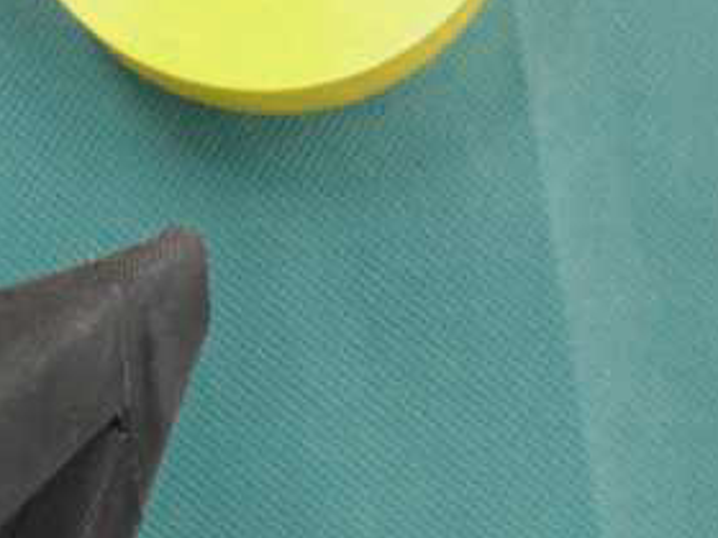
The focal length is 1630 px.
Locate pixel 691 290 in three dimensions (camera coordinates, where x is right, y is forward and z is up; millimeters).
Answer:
(49, 238, -3)

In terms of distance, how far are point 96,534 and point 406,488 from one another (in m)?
0.101

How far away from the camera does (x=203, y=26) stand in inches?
8.93

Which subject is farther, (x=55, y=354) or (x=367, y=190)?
(x=367, y=190)

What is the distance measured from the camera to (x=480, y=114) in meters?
0.243

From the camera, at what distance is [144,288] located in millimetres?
149

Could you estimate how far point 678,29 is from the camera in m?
0.242

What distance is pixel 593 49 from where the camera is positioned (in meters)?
0.243

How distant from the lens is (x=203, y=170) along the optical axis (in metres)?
0.244

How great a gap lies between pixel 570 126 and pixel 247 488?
7.1 cm

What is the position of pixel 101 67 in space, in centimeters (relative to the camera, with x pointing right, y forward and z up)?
(-3.9, 24.6, 3.0)

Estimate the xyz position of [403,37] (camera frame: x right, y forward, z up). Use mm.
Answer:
(6, 225, 32)

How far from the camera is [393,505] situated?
237 mm

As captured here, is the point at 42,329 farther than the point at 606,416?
No

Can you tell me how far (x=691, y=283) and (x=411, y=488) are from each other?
5.1cm

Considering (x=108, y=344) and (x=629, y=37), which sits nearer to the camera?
(x=108, y=344)

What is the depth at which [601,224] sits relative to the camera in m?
0.240

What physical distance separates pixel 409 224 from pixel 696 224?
4.3 cm

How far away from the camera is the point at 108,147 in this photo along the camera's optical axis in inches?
9.63
